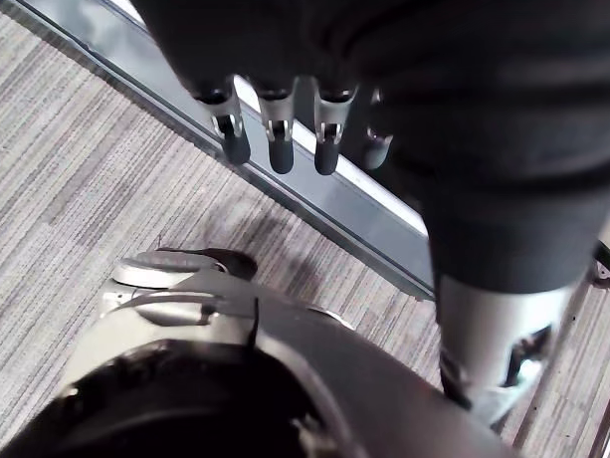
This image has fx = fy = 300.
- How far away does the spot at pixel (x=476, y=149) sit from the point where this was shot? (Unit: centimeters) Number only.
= 5.5
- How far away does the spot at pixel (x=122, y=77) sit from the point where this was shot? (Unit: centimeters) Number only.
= 44.4
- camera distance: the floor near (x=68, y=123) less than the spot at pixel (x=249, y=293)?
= no
